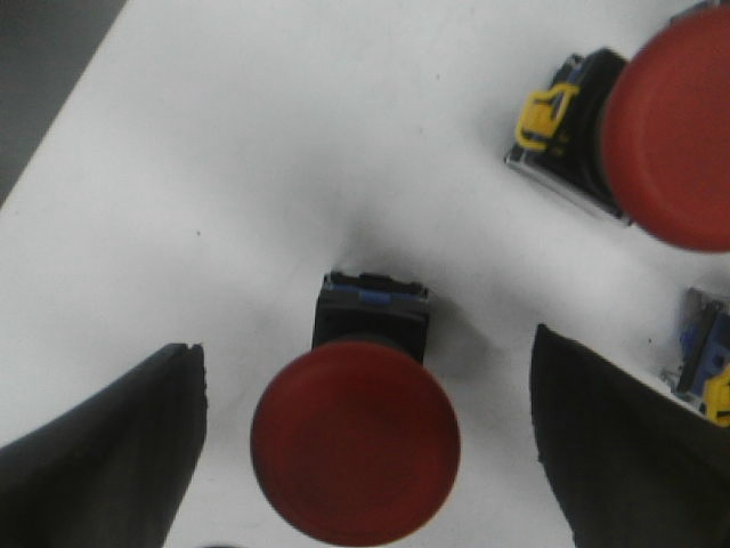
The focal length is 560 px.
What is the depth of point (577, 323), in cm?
17.0
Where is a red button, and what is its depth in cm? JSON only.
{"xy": [356, 436], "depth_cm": 10.1}
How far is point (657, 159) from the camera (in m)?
0.089
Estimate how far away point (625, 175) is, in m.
0.091
